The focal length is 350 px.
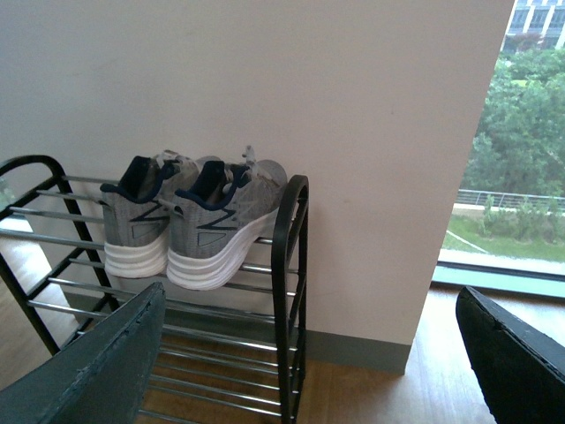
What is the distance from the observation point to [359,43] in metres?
0.471

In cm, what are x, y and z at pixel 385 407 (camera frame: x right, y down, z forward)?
(23.6, 43.9, 80.0)

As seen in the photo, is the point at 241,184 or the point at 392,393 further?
the point at 392,393

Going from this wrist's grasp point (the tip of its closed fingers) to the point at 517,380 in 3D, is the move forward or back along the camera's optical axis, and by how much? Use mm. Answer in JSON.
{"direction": "back", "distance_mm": 24}

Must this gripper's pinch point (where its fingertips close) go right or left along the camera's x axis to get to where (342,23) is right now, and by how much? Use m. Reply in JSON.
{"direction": "right", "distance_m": 0.072}

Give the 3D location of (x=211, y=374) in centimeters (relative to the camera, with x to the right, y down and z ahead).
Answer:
(-17.8, 39.5, 87.6)

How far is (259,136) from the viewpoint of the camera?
571 mm

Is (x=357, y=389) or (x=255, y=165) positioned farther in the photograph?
(x=357, y=389)

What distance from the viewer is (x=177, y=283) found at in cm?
38.7

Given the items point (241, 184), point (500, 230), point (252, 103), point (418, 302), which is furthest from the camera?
point (500, 230)

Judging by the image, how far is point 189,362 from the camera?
91.7 cm

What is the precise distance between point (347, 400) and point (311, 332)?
0.175 m

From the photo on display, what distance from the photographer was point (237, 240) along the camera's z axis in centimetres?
41.3

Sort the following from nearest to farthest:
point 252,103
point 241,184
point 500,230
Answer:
1. point 241,184
2. point 252,103
3. point 500,230

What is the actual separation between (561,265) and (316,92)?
1.080m

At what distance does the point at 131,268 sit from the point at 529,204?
43.31 inches

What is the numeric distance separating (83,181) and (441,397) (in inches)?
36.07

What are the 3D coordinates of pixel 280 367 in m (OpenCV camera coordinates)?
(-0.003, 0.237, 0.548)

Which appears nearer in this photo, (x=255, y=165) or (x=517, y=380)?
(x=517, y=380)

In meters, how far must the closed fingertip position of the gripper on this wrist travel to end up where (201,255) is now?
0.289

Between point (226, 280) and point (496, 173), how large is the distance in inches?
36.02

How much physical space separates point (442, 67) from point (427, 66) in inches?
0.76

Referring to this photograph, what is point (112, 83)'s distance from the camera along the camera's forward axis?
1.881ft

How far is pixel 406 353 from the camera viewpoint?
0.817m

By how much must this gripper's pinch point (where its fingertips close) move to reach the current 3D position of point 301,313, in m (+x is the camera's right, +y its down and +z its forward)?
(0.032, 0.178, 0.628)

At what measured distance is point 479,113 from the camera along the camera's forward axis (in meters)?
0.490

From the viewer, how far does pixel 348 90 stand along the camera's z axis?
19.98 inches
